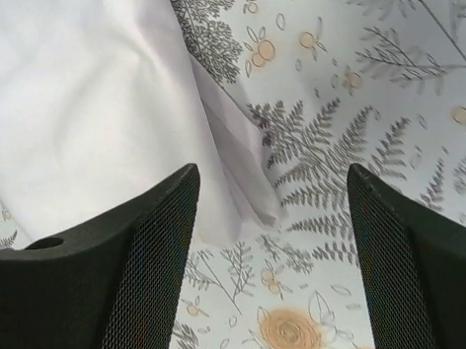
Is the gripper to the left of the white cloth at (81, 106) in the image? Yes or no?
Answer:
No.
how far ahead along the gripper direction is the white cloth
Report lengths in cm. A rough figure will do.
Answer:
8 centimetres.
